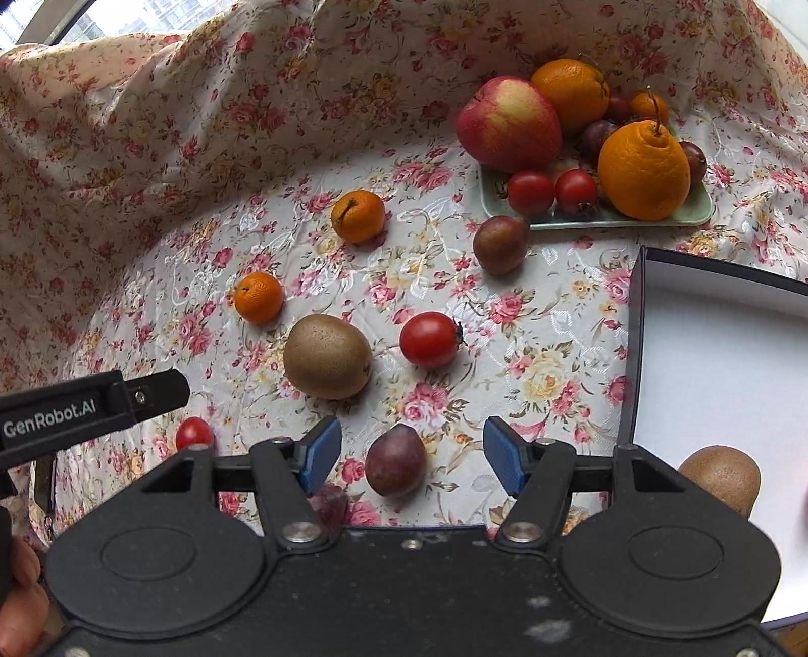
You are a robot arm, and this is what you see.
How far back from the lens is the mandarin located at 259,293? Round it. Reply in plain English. The mandarin located at 259,293 sits 27 centimeters from the camera.
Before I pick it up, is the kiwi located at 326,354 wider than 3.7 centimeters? yes
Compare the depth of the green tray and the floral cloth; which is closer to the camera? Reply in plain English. Out of the green tray and the floral cloth, closest to the camera is the green tray.
